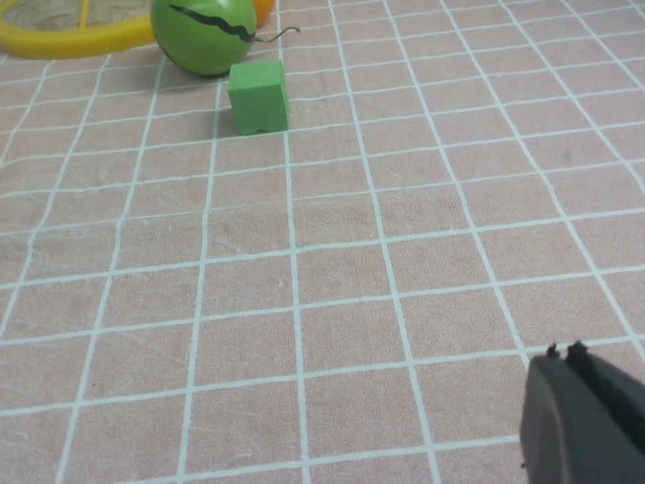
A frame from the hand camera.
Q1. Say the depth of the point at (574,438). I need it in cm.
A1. 8.4 centimeters.

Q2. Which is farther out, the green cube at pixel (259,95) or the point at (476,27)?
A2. The point at (476,27).

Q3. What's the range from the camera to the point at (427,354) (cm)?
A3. 26.8 centimeters.

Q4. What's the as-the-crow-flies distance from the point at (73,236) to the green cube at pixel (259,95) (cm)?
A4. 14.2 centimeters.

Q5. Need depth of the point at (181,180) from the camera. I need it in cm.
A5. 37.9 centimeters.

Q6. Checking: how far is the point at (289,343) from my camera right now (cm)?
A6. 28.0 centimeters.

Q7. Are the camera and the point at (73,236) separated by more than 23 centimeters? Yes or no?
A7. Yes.

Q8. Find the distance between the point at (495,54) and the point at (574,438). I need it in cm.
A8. 42.4 centimeters.

